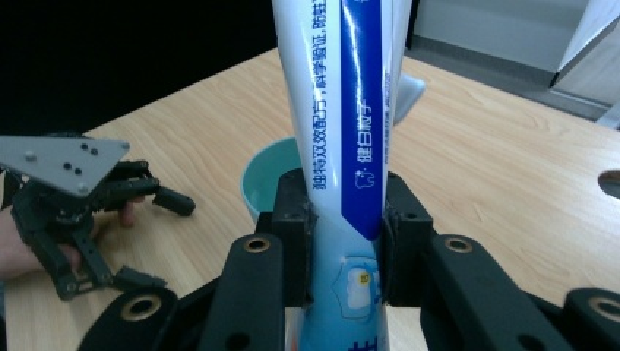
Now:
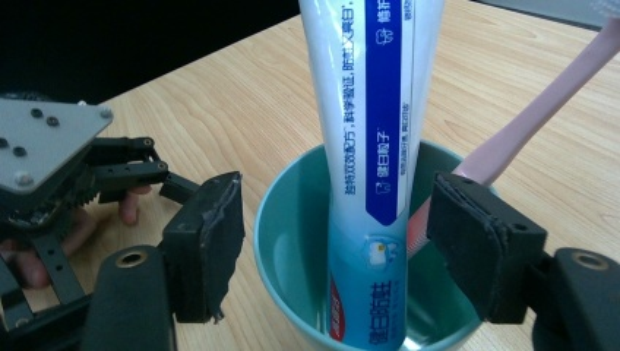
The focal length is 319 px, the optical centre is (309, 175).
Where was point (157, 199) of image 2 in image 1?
[147, 208]
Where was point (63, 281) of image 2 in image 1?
[94, 261]
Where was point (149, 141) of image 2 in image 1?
[145, 163]
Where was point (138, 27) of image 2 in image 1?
[110, 61]
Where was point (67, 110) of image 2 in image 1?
[102, 143]
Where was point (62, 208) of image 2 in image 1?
[88, 211]
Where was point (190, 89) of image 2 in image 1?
[167, 120]
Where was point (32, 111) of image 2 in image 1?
[82, 145]
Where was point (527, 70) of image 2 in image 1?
[421, 106]
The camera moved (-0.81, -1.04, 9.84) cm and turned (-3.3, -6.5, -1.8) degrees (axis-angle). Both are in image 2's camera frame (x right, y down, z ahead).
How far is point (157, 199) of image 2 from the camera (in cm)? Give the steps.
Same point in image 1: (147, 208)
Lens distortion: small
With the camera's turn undone = (147, 208) rotated by (3.3, 6.5, 1.8) degrees = (190, 184)
Shift in x = 190 - 157 = 33 px
Pixels from centre = 190 - 309 = -119 px
Depth = (focal length * move right - pixels from centre * move ahead) / shift = (319 * (-0.81) - (-119) * 9.84) / 33 = (-258.39 - (-1170.96)) / 33 = 912.57 / 33 = 27.7 cm
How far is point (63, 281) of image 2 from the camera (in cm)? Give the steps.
Same point in image 1: (94, 261)
Lens distortion: small
With the camera's turn undone = (94, 261) rotated by (3.3, 6.5, 1.8) degrees = (143, 231)
Shift in x = 143 - 63 = 80 px
Pixels from centre = 143 - 309 = -166 px
Depth = (focal length * move right - pixels from centre * move ahead) / shift = (319 * (-0.81) - (-166) * 9.84) / 80 = (-258.39 - (-1633.44)) / 80 = 1375.05 / 80 = 17.2 cm
